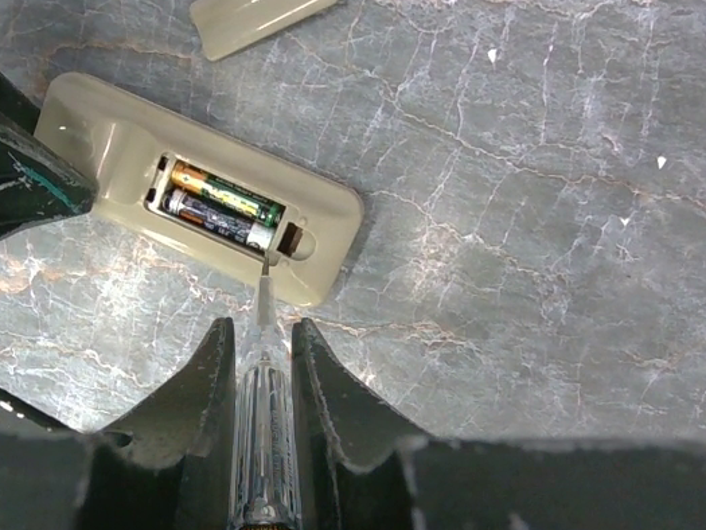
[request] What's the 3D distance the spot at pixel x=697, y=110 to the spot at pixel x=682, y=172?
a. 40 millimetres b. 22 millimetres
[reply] b
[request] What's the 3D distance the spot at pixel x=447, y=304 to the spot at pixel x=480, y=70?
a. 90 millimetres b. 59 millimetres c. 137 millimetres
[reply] a
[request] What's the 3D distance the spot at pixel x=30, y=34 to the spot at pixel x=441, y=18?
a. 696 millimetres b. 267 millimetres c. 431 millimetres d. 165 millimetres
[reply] d
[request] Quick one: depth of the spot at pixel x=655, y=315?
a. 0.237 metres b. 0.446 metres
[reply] a
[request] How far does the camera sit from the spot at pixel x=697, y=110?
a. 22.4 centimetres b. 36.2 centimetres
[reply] a
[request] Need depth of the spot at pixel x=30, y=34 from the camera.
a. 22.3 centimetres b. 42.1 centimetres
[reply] a
